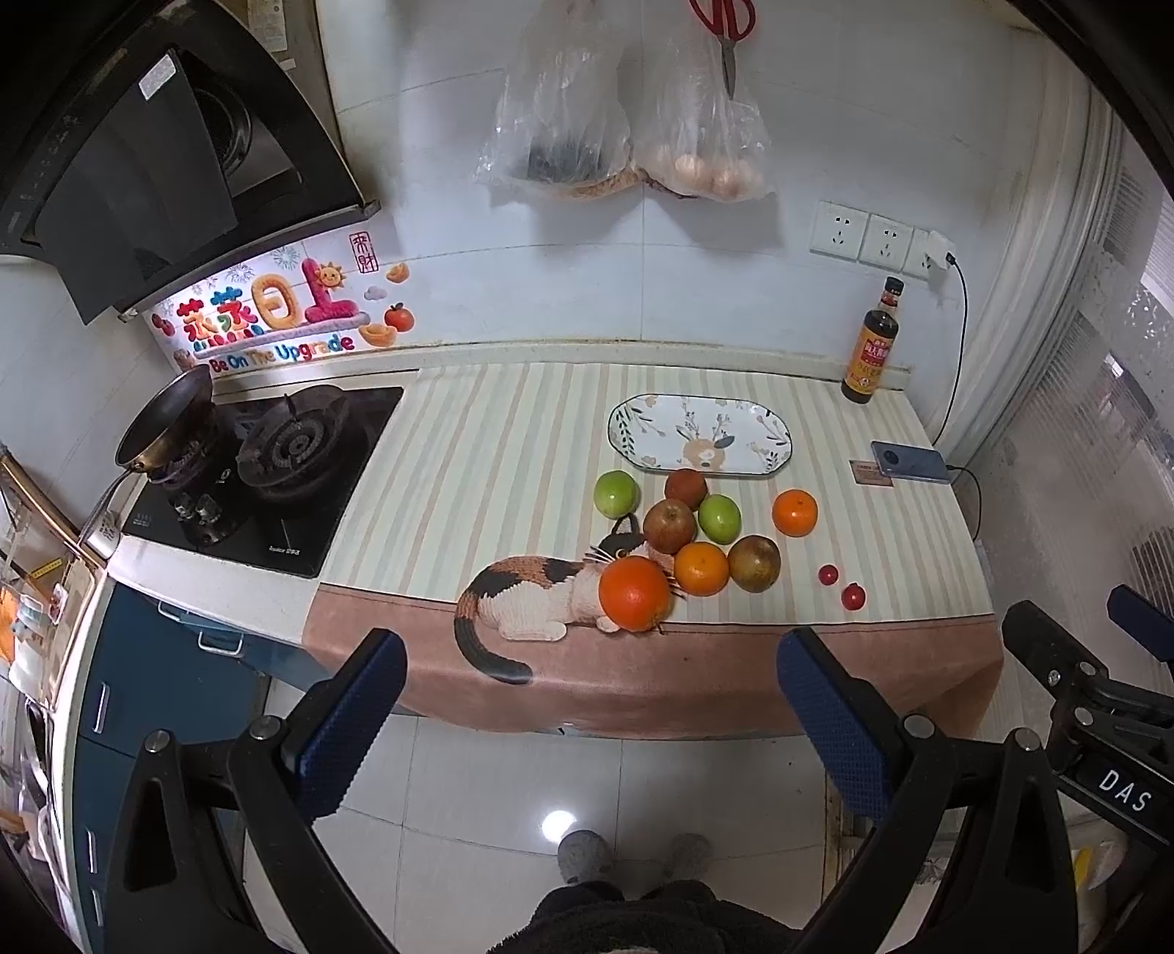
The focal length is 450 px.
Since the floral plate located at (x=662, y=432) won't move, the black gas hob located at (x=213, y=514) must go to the right in the image to meet it.
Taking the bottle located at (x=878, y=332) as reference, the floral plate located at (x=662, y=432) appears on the left side in the photo.
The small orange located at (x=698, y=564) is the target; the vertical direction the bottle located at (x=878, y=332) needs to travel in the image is down.
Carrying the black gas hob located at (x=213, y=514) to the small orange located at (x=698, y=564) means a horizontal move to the right in the frame.
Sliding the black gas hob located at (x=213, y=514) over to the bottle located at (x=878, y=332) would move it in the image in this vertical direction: up.
